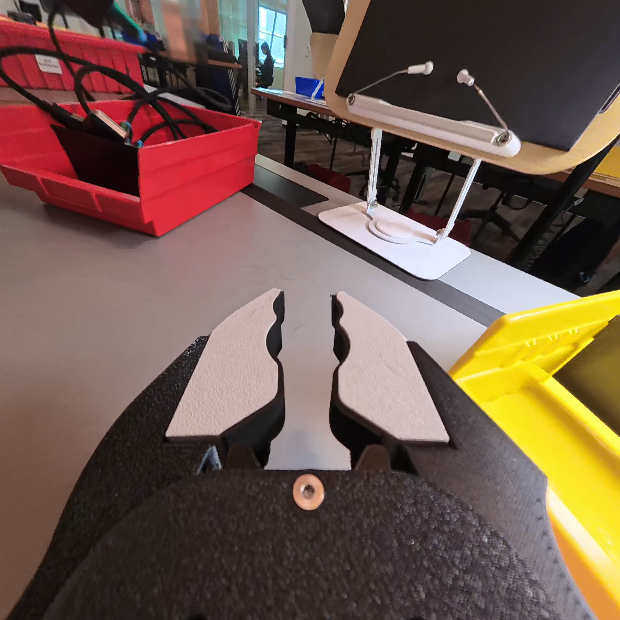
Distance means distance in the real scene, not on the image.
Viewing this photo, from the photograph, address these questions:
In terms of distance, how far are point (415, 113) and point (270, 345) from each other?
33.6cm

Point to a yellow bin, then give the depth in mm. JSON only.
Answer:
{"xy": [503, 386], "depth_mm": 208}

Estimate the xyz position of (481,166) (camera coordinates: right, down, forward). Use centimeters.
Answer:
(84.9, -71.1, 128.6)

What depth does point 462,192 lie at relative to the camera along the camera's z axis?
1.127 feet

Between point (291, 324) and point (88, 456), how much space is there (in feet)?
0.56

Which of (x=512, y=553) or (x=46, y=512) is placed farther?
(x=46, y=512)

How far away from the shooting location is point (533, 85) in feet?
0.81

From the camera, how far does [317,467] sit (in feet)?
0.55

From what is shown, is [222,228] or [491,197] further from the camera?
[491,197]

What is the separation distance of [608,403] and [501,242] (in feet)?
8.52

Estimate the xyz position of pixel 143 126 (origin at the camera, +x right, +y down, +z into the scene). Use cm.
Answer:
(-29.8, -32.9, 46.5)

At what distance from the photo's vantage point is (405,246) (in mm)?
407

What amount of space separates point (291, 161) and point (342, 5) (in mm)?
1128

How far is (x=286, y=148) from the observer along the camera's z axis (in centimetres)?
236.9

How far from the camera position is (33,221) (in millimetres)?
325

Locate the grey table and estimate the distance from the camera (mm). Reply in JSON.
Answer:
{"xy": [134, 285], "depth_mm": 267}

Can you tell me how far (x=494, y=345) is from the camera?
0.502 feet

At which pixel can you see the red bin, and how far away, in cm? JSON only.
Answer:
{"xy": [188, 181], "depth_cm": 33.9}

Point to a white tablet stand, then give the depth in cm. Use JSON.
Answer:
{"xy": [396, 244], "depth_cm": 40.5}

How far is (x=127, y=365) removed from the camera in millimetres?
201

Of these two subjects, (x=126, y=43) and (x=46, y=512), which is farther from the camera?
(x=126, y=43)
